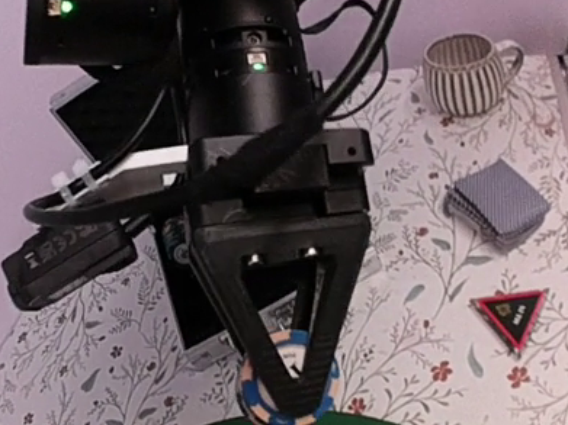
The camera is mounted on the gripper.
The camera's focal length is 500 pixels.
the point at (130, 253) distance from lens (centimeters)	18.4
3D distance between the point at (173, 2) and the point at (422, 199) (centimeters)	38.3
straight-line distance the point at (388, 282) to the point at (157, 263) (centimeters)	29.5
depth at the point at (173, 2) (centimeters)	18.5
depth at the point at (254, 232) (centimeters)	17.2
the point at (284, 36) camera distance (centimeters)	20.1
